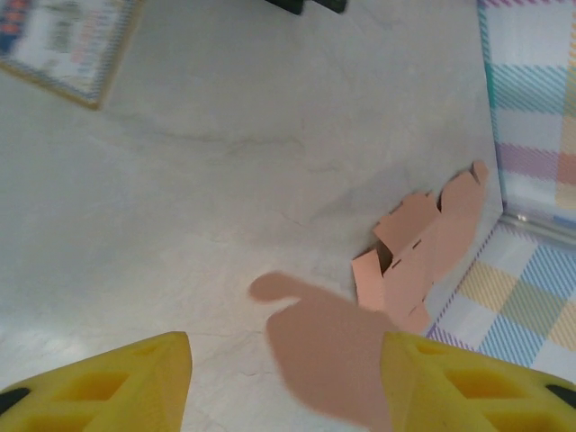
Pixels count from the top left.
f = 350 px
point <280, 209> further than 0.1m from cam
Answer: yes
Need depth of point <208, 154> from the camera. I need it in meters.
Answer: 0.239m
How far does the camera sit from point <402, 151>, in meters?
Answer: 0.398m
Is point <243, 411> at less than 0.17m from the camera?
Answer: no
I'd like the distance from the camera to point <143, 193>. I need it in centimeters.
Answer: 21.9cm
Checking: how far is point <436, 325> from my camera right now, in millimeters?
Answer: 780mm
